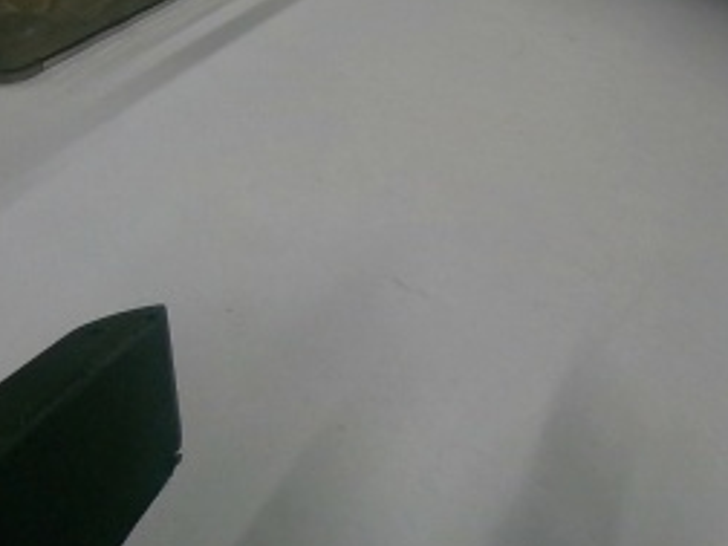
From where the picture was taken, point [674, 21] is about 0.27m away.
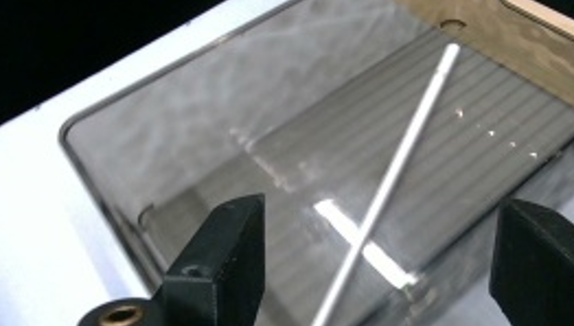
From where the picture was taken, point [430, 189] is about 0.25m away.
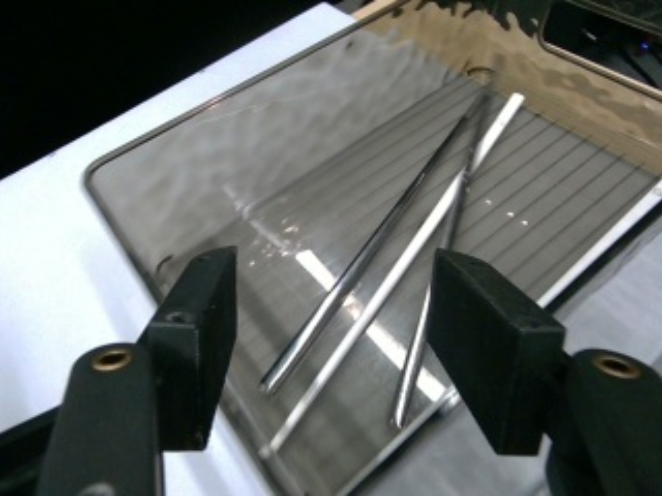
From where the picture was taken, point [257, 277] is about 0.23m away.
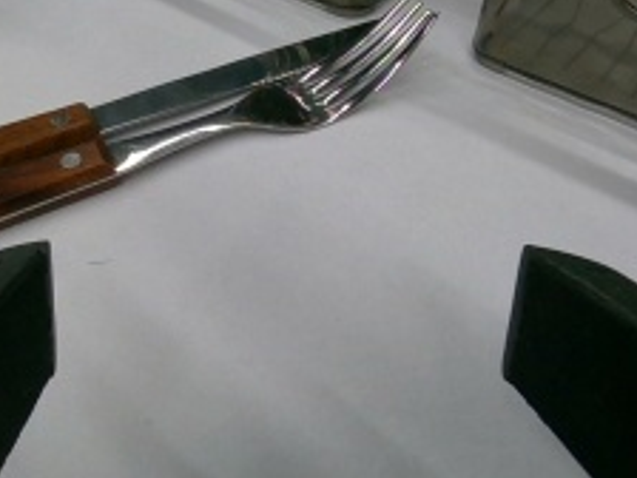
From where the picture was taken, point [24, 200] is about 0.15m away.
